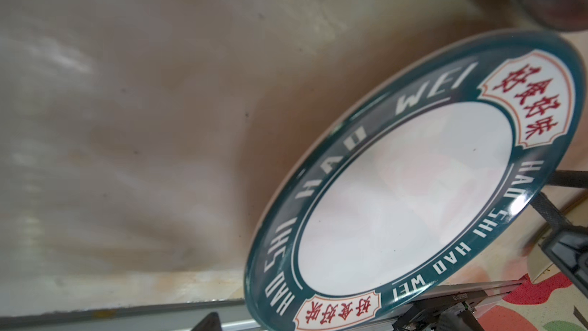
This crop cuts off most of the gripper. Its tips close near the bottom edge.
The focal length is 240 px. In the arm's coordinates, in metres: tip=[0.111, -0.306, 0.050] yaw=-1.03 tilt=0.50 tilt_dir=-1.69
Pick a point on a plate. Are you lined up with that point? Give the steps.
Plate: at (422, 172)
Spot straight below the gripper: (301, 255)
Gap right in the picture ≈ 0.064 m
Gap up in the picture ≈ 0.025 m
Picture right, in the arm's axes = (cos(yaw), sin(yaw)) = (cos(-1.03), sin(-1.03)) = (0.515, -0.857)
Picture up, in the arm's axes = (-sin(yaw), cos(yaw)) = (0.857, 0.515)
Move = gap right × picture right + gap up × picture up = 0.064 × (0.515, -0.857) + 0.025 × (0.857, 0.515) = (0.054, -0.042) m
Target = tip + move = (0.111, -0.306) + (0.054, -0.042) = (0.165, -0.348) m
Distance to move = √(0.054² + (-0.042)²) = 0.068 m
Lined up (within 0.02 m)? 0.068 ≥ 0.02, so no
